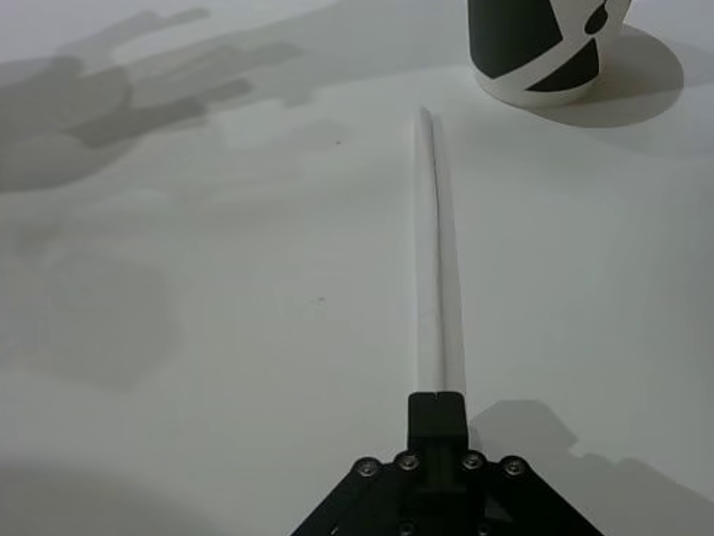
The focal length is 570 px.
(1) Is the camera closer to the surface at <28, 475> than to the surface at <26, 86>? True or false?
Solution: True
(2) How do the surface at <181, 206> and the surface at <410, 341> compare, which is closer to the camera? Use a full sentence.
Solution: Depth-wise, of the surface at <181, 206> and the surface at <410, 341>, the nearer is the surface at <410, 341>.
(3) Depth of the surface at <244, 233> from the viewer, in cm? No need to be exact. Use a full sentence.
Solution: The picture puts the surface at <244, 233> at a depth of 24 cm.
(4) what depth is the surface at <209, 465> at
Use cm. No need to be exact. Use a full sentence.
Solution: In camera coordinates, the surface at <209, 465> has a depth of 19 cm.
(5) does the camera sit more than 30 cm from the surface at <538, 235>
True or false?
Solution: False
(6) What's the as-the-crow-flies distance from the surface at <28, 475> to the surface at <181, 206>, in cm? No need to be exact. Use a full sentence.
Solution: The segment joining the surface at <28, 475> and the surface at <181, 206> has a length of 12 cm.
